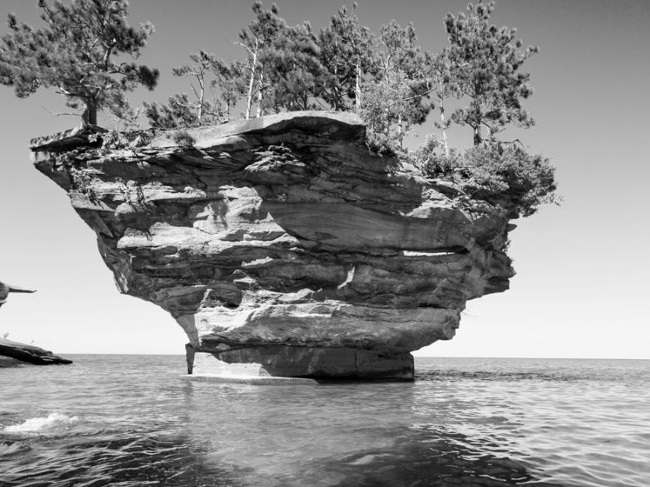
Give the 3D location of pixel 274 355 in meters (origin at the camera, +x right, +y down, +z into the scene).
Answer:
(-2.64, 5.86, 21.64)

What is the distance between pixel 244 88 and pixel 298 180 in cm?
1412

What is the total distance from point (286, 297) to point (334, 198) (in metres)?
5.41

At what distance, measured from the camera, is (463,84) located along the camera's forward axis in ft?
81.9

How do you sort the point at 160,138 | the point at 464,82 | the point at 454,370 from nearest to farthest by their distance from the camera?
the point at 160,138 → the point at 464,82 → the point at 454,370

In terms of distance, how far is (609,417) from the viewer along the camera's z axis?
10.9 metres

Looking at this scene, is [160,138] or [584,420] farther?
[160,138]

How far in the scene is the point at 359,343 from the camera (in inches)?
872

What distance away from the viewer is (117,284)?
2481 centimetres

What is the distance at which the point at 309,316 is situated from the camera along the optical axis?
20.8 meters

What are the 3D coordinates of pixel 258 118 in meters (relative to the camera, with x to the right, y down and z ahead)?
(-2.81, -5.23, 18.25)

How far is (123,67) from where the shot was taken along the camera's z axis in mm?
22146

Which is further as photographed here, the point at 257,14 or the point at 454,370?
the point at 454,370

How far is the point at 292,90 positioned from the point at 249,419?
75.3 feet

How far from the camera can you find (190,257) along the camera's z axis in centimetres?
2058

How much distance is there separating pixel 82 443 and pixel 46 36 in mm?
20083

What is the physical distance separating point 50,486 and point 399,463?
4.99 m

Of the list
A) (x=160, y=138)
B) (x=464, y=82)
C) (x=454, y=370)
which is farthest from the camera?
(x=454, y=370)

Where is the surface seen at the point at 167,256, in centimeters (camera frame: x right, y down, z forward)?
(-780, 70, 2080)

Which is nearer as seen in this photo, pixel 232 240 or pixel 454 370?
pixel 232 240

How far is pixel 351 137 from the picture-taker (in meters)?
18.6

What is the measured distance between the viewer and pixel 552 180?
22.4m

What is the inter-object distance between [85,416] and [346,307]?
42.3ft
